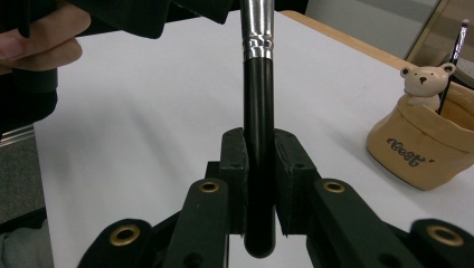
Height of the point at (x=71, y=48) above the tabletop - 10.5 cm.
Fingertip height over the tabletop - 10.9 cm.
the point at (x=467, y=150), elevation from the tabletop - 6.0 cm.
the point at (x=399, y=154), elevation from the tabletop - 2.8 cm.
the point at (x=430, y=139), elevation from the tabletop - 5.7 cm.
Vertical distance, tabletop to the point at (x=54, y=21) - 12.6 cm.
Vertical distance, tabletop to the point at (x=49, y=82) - 8.2 cm.
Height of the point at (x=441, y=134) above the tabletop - 6.6 cm.
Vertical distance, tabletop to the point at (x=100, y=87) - 0.0 cm.
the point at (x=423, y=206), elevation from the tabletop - 0.0 cm.
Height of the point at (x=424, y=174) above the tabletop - 2.3 cm.
